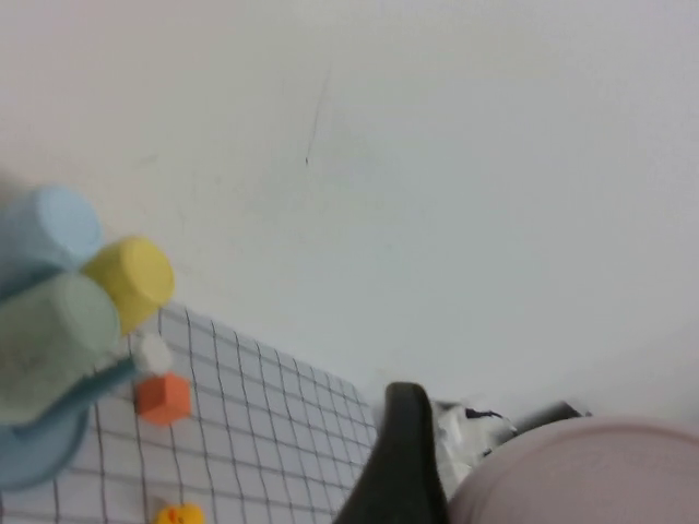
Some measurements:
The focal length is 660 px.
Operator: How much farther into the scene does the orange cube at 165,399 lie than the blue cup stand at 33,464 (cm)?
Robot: 12.7
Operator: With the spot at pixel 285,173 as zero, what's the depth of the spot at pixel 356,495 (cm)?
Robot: -55.2
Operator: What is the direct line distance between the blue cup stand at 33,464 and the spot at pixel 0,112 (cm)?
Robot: 27.9
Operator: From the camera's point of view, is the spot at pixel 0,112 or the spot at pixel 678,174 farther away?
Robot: spot at pixel 678,174
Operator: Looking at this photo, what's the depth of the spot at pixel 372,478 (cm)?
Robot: 8.4
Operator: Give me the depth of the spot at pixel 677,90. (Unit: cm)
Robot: 63.7
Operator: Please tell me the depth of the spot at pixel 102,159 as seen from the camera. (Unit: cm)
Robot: 58.6
